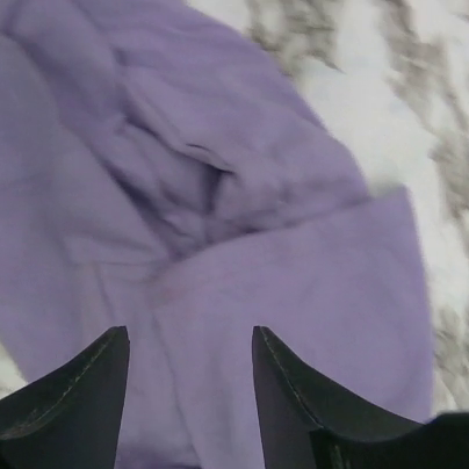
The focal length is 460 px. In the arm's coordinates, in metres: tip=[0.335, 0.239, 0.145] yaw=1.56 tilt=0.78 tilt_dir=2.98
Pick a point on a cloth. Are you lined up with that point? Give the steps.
Cloth: at (109, 161)
Spot straight below the gripper: (169, 295)
Offset right in the picture ≈ -0.030 m
Offset up in the picture ≈ 0.072 m
Picture right, in the arm's axes = (cos(yaw), sin(yaw)) = (cos(1.56), sin(1.56)) = (0.011, 1.000)
Picture up, in the arm's axes = (-sin(yaw), cos(yaw)) = (-1.000, 0.011)
Move = offset right × picture right + offset up × picture up = -0.030 × (0.011, 1.000) + 0.072 × (-1.000, 0.011) = (-0.072, -0.029) m
Target = tip + move = (0.335, 0.239) + (-0.072, -0.029) = (0.263, 0.210) m
Length of the move = √((-0.072)² + (-0.029)²) = 0.078 m
Lined up (within 0.02 m)? 0.078 ≥ 0.02, so no
